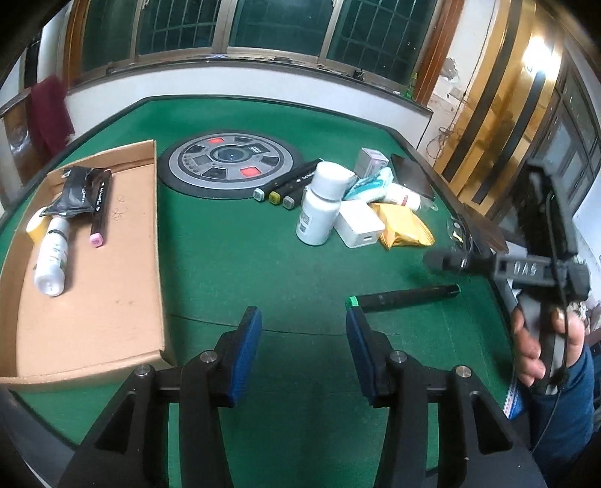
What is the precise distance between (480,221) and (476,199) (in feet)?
0.622

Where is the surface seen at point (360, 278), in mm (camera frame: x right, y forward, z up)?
(54, 210, -22)

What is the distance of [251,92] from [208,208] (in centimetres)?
115.8

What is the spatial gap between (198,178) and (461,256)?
0.299m

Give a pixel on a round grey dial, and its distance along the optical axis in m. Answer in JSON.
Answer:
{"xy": [229, 161], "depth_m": 0.293}

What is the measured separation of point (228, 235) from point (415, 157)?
508 millimetres

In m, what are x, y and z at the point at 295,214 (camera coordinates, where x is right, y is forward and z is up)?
(-0.007, 0.250, 0.045)

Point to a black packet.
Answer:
(77, 192)

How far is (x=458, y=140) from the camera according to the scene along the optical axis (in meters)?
1.108

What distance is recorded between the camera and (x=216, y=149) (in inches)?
12.34

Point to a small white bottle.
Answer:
[52, 259]

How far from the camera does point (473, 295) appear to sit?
0.232 meters

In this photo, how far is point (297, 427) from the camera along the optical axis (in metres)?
0.119

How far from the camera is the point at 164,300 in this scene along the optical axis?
153 mm

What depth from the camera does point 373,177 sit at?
0.874 ft

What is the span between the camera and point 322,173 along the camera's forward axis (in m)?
0.175

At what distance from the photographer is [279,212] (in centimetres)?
24.6

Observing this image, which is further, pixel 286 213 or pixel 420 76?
pixel 420 76

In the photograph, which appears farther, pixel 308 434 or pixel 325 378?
pixel 325 378

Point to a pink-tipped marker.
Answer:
(99, 210)

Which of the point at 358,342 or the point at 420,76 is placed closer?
the point at 358,342
